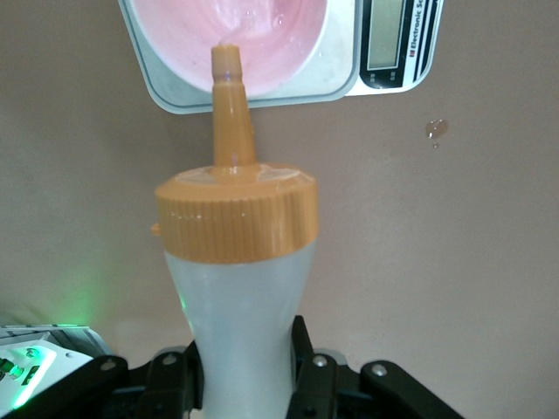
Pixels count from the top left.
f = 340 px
Query: Which is further off, the spot at pixel (173, 106) or the sauce bottle seen at (237, 297)?
Result: spot at pixel (173, 106)
Query: In this picture, how far from the camera is the spot at pixel (332, 282)? Answer in mm.
Result: 417
Query: As seen in the photo, which lies farther from the camera: the spot at pixel (452, 322) or the spot at pixel (442, 80)?
Result: spot at pixel (452, 322)
Query: Quick one: depth of the spot at pixel (395, 316)? Answer in mm.
Result: 461
